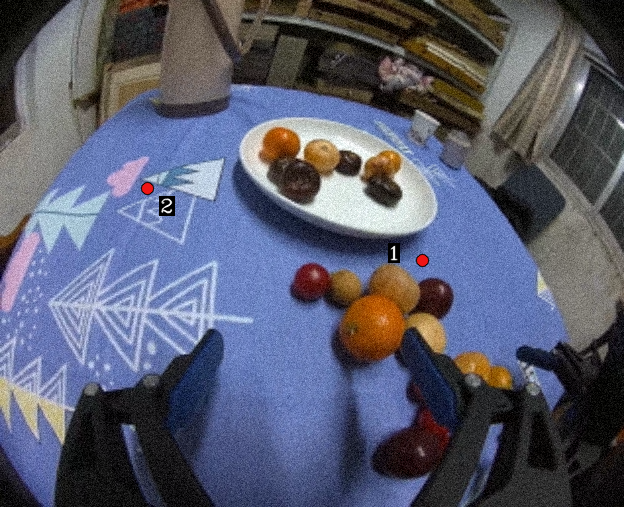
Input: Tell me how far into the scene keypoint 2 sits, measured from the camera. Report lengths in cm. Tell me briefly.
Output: About 21.7 cm from the camera.
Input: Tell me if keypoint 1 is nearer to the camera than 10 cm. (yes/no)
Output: No.
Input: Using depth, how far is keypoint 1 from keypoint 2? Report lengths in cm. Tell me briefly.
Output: Estimated: 33.0 cm.
